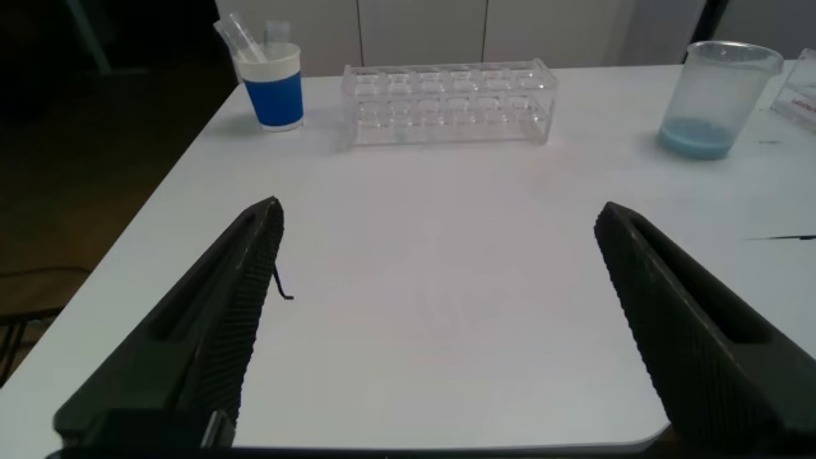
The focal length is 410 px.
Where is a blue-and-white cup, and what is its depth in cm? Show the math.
Location: (270, 77)
Edges: (267, 46), (272, 130)
Span in pixels = √((272 − 267)² + (130 − 46)²) = 84 px
True span ≈ 10.4 cm
Depth = focal length × true span ÷ span in pixels = 410 × 10.4 ÷ 84 = 50.8 cm
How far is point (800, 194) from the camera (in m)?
0.40
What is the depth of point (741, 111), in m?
0.41
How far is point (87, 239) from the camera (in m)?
1.59
